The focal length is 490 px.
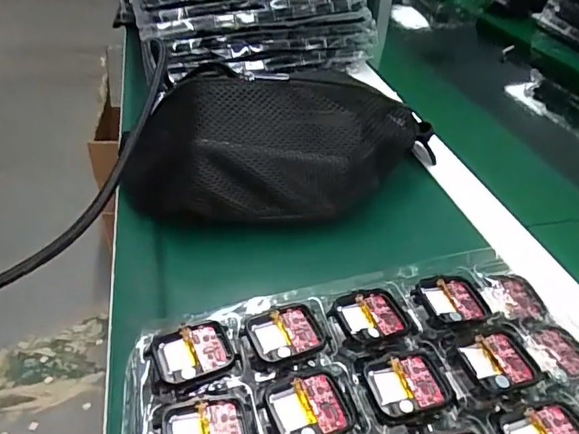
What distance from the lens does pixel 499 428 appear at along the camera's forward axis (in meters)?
0.255

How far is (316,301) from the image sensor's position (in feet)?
1.054

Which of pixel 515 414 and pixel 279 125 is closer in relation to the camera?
pixel 515 414

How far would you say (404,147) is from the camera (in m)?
0.440

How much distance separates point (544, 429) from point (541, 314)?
0.091m

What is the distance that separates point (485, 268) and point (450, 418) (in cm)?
12.7

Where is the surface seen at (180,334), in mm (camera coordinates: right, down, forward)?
(-65, 70, 291)

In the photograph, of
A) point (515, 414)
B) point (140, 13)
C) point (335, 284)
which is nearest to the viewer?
point (515, 414)

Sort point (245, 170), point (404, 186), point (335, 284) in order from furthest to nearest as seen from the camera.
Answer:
point (404, 186)
point (245, 170)
point (335, 284)

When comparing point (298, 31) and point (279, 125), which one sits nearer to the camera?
point (279, 125)

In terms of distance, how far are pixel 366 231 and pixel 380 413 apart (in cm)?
17.8

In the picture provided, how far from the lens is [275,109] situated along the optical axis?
38.5cm

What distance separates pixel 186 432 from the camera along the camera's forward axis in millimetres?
250

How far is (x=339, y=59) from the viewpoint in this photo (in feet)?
2.124

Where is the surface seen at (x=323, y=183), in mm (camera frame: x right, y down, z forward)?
(27, -27, 393)

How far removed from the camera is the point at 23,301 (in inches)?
44.10

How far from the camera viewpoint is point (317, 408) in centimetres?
26.1

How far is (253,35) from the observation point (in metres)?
0.577

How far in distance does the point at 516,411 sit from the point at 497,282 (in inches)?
4.06

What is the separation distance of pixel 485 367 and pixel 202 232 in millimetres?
226

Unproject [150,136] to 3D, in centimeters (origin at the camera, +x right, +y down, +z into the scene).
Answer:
(-11.9, -6.9, 41.9)

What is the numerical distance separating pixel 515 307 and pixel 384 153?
158 millimetres

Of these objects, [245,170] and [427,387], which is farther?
[245,170]
